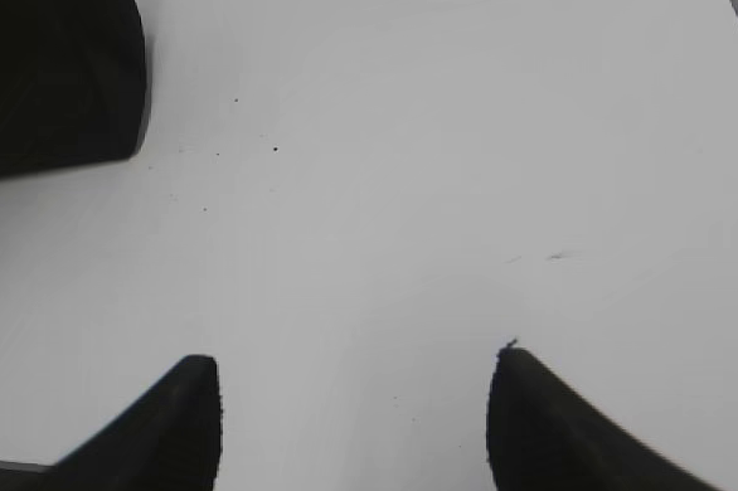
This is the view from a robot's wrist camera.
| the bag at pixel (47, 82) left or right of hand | left |
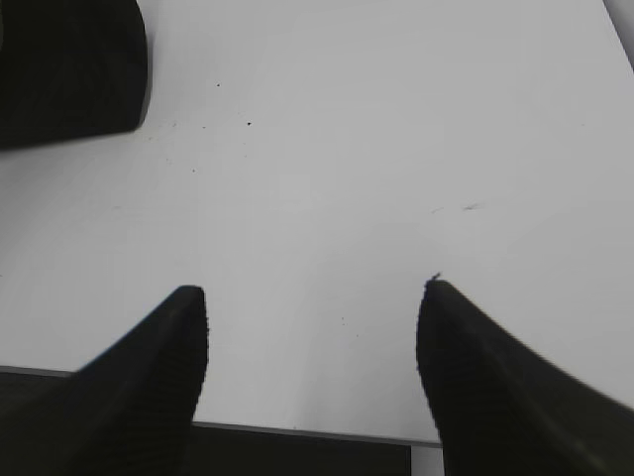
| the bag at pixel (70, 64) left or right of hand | left |
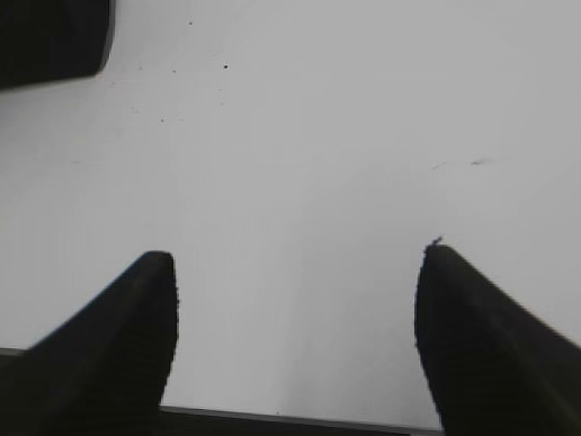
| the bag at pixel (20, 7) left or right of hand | left |
